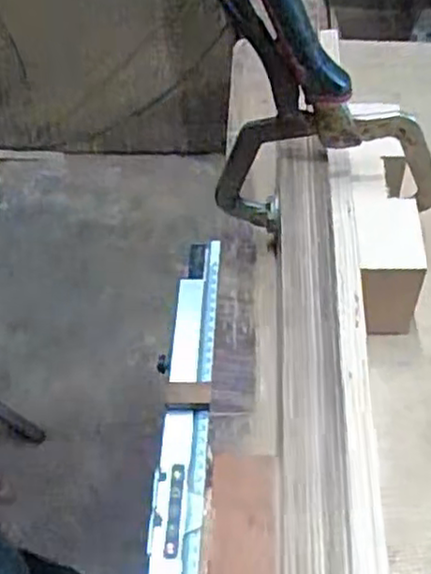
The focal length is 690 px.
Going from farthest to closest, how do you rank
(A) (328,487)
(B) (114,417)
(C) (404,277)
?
(B) (114,417), (C) (404,277), (A) (328,487)

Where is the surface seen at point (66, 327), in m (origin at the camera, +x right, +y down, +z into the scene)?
(-0.386, 0.107, 1.874)

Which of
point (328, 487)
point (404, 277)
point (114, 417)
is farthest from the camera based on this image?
point (114, 417)

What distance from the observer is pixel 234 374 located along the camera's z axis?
1.709ft

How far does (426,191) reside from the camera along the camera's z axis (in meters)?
0.524

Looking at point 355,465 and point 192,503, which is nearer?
point 355,465

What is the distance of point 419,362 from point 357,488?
17.5cm

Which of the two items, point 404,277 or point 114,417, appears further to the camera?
point 114,417

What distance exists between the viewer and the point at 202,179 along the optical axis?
1.901 m

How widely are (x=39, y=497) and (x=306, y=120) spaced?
3.572ft

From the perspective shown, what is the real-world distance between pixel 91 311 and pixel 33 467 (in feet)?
1.876

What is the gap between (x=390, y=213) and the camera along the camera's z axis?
49.5cm

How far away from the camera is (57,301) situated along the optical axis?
6.204 ft

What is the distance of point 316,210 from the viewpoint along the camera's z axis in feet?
1.529

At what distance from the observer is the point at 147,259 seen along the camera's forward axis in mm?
1866

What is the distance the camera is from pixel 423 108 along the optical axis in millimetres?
667

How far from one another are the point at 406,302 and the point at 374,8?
1.780m

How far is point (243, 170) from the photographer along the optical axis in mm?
527

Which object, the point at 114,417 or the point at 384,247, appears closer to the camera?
the point at 384,247

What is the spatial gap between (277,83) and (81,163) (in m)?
1.578

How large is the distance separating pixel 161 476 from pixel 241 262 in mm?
191

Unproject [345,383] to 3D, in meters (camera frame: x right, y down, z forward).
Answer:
(0.078, 0.057, 0.404)

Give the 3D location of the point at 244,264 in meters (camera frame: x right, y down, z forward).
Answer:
(0.026, -0.019, 0.595)
